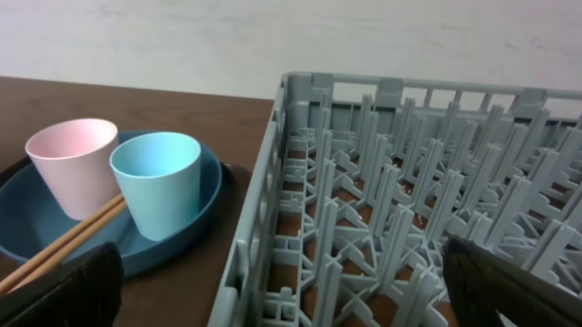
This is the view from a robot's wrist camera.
A tight bounding box around the pink cup located at (x=62, y=149) must grow to also include the light-blue cup located at (x=154, y=161). Which side edge has to be pushed outward, the left or right one?

right

To push the light-blue cup located at (x=154, y=161) toward the pink cup located at (x=62, y=149), should I put my hand on the left or right side of the light-blue cup located at (x=154, y=161), as seen from the camera?

right

